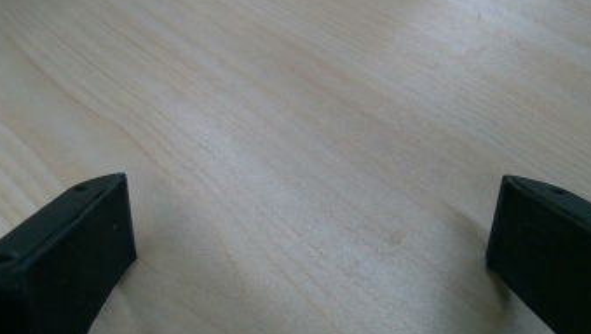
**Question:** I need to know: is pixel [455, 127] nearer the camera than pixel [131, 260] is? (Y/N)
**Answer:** N

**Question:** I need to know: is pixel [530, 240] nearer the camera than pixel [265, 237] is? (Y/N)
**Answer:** Y

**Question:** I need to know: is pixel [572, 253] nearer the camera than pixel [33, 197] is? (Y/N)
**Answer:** Y

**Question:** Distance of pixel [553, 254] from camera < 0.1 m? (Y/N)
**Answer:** Y

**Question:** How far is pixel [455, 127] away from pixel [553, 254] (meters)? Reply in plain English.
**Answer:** I'd say 0.058 m.

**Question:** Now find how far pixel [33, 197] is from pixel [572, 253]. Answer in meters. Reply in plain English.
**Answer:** ~0.128 m

